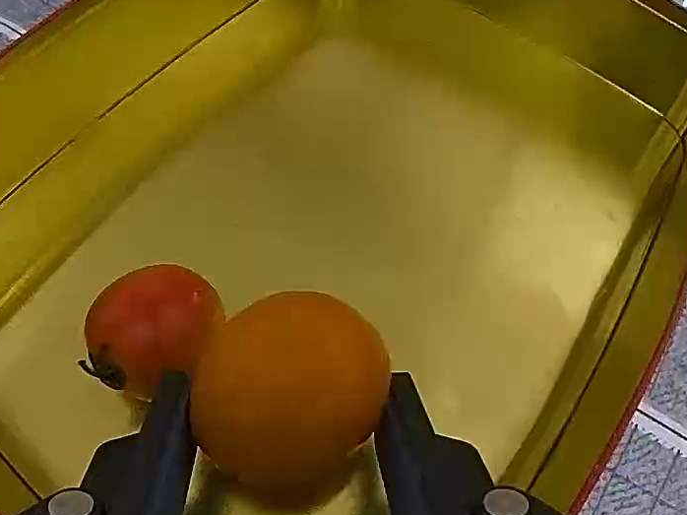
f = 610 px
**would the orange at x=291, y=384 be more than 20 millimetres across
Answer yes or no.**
yes

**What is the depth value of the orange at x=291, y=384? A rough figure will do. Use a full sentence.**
The camera is separated from the orange at x=291, y=384 by 0.10 metres.

